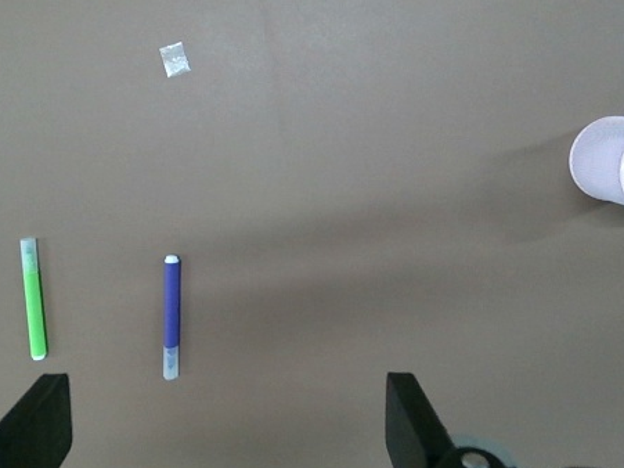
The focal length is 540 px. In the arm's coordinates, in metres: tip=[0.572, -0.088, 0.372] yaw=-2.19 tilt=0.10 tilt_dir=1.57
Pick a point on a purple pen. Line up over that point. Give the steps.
Purple pen: at (170, 263)
Spot straight below the gripper: (284, 189)
Error right in the picture ≈ -0.116 m
Error up in the picture ≈ -0.073 m
Picture right, in the arm's axes = (cos(yaw), sin(yaw)) = (cos(-2.19), sin(-2.19)) = (-0.580, -0.814)
Picture up, in the arm's axes = (-sin(yaw), cos(yaw)) = (0.814, -0.580)
Move = error right · picture right + error up · picture up = -0.116 · (-0.580, -0.814) + (-0.073) · (0.814, -0.580) = (0.008, 0.137) m
New position = tip + move = (0.572, -0.088) + (0.008, 0.137) = (0.580, 0.049) m
Length of the move = √(0.008² + 0.137²) = 0.137 m
Lined up before moving (within 0.02 m)? 0.137 ≥ 0.02, so no
